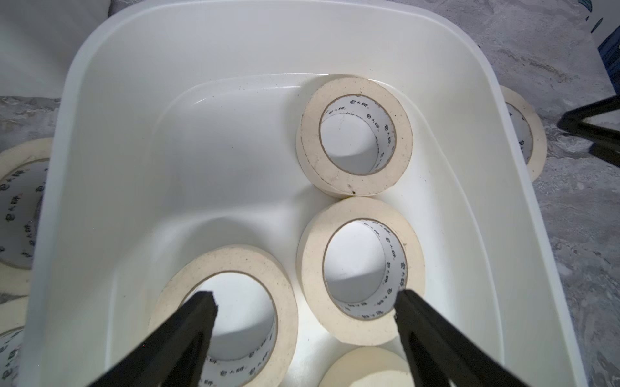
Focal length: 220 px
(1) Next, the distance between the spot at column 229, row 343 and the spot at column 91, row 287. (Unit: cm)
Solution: I get 11.7 cm.
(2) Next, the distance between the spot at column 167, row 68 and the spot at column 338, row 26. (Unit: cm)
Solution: I get 15.7 cm.
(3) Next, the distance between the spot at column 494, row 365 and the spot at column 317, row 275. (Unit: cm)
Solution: I get 13.7 cm.
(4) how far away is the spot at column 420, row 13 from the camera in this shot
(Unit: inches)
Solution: The camera is 7.4 in from the spot at column 420, row 13.
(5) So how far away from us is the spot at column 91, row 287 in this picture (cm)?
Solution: 14.2 cm from the camera.
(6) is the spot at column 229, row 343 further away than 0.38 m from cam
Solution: No.
